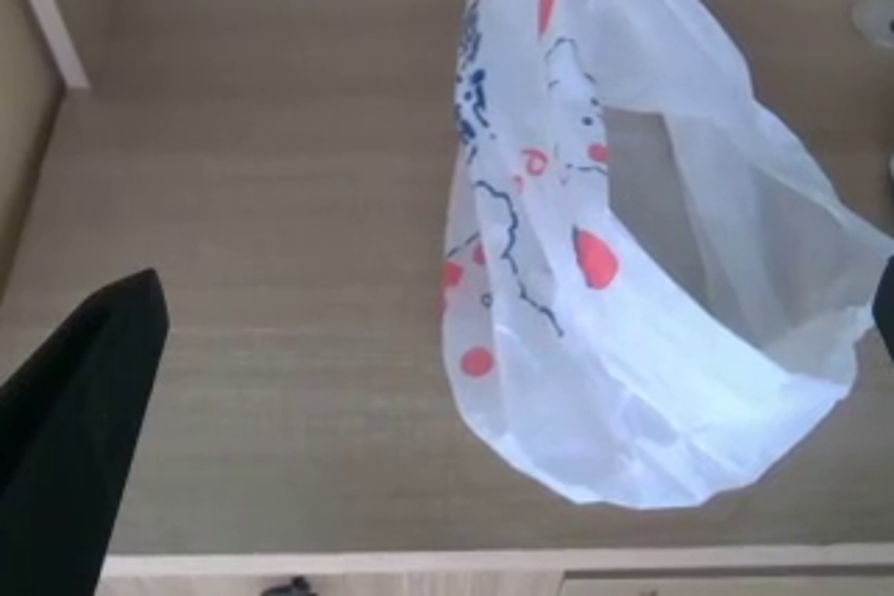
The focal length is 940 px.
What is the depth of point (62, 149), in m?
0.608
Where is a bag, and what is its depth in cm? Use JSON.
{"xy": [625, 293], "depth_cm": 40.1}
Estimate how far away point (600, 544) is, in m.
0.458
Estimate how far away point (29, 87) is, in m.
0.597
